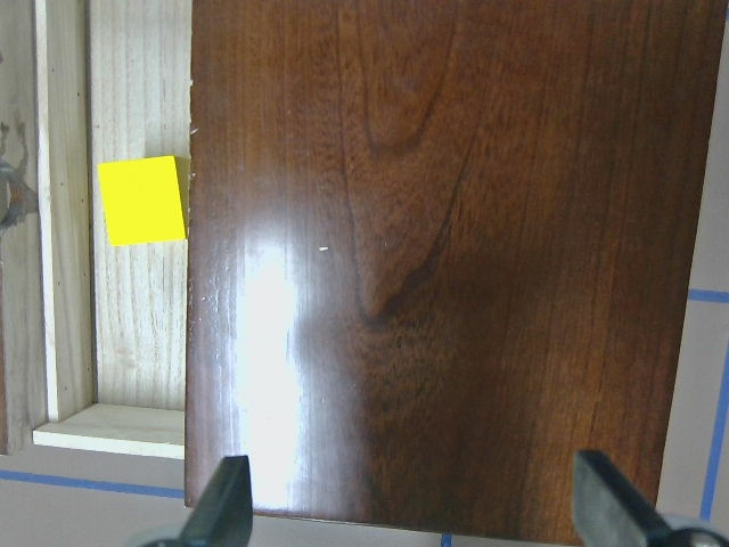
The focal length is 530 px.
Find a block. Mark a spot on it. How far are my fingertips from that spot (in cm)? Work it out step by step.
Where the fingertips would meet: at (408, 465), depth ≈ 16.0 cm
Block: at (142, 199), depth ≈ 31.7 cm
Forward = object depth − fingertip depth = 31.7 − 16.0 = 15.7 cm
Right of the fingertips ≈ -14.7 cm
Down from the fingertips ≈ -10.3 cm
Straight-line distance = √(forward² + right² + down²) = √(15.7² + (-14.7)² + (-10.3)²) = 23.8 cm
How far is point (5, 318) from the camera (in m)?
0.316
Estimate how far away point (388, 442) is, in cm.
28.7
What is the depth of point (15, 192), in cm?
31.9
